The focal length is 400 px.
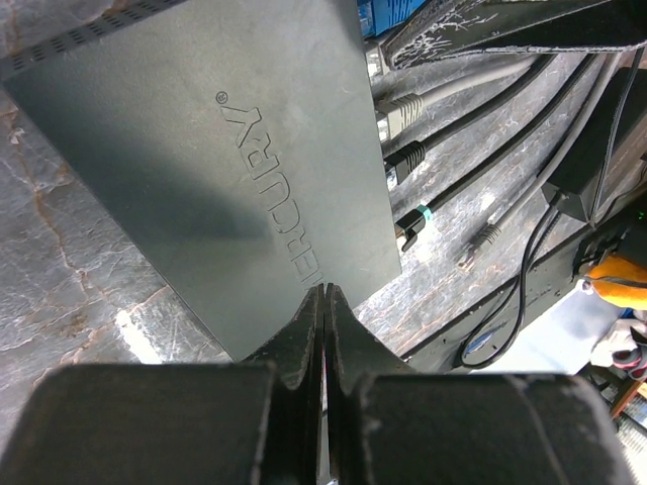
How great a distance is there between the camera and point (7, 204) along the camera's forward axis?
0.400 feet

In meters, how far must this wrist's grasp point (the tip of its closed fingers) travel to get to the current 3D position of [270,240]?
0.030

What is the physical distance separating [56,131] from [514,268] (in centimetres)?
38.6

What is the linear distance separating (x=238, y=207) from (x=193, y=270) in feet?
0.092

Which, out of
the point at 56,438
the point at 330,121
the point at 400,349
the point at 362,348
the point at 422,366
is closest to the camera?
the point at 56,438

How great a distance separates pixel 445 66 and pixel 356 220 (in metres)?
0.093

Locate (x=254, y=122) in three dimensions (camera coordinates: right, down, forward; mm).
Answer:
(-24, -39, 127)

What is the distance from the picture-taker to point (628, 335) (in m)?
0.859

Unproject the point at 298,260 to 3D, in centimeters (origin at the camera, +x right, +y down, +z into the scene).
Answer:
(-1.3, 0.7, 17.2)

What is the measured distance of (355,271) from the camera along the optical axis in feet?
0.651

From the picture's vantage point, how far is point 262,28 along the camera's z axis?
4.48 inches

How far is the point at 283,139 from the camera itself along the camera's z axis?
13.7 cm

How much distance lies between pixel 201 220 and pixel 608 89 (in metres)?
0.317

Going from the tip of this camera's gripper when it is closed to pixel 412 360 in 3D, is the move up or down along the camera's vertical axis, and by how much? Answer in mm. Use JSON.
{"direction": "down", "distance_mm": 86}

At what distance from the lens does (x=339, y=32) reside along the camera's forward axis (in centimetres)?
12.8

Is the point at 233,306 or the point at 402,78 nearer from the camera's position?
the point at 233,306

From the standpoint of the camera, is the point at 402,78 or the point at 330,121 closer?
the point at 330,121

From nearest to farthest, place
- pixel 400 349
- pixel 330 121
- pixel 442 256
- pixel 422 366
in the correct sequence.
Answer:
1. pixel 330 121
2. pixel 442 256
3. pixel 400 349
4. pixel 422 366

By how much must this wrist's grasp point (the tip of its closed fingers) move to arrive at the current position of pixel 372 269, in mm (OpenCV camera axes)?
(24, -5, 57)

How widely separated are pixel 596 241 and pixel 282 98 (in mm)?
477

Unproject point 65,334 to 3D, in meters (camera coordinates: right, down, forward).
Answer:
(-0.104, 0.036, 0.155)

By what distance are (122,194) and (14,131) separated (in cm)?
3.6

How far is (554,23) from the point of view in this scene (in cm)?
12.4

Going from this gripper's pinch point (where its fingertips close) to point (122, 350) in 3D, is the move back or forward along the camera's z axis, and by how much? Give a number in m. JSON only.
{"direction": "forward", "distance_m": 0.025}

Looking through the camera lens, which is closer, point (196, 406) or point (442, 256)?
point (196, 406)

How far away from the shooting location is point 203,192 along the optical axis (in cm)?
12.9

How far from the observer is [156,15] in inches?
3.84
